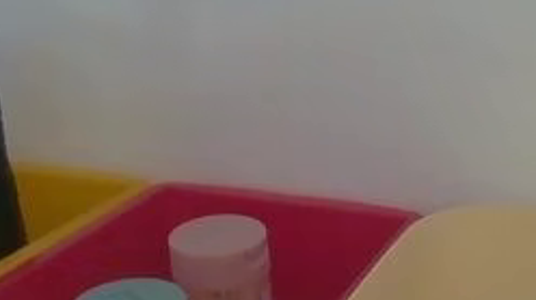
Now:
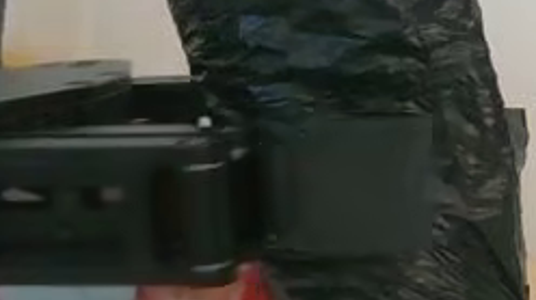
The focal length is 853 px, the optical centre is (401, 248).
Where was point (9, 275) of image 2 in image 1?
moved
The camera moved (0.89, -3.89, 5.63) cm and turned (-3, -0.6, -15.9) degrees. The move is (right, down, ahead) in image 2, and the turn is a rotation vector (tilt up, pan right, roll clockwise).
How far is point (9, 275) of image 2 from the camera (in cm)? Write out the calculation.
Same point in image 1: it moved, so can't triangulate
Estimated depth ≈ 10.9 cm
